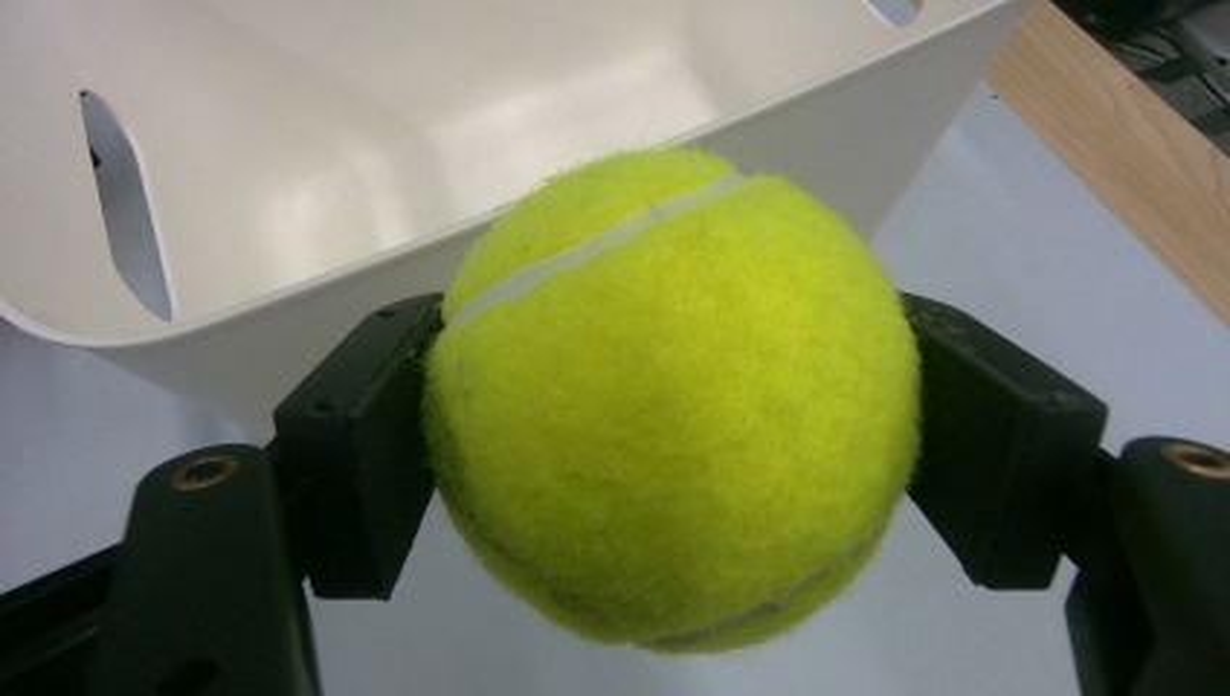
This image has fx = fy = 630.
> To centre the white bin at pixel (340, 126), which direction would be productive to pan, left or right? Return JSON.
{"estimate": "left"}
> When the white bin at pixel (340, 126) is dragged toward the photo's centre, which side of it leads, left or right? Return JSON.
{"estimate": "right"}
